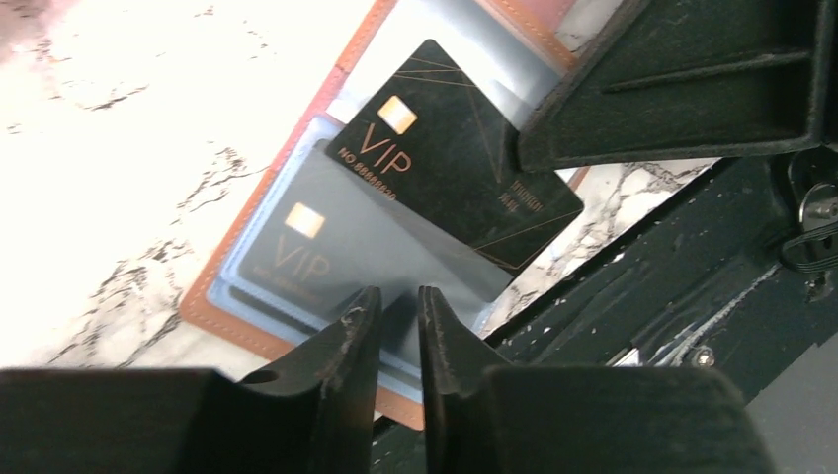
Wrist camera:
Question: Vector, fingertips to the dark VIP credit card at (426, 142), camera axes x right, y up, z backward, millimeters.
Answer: (8, 54, -4)

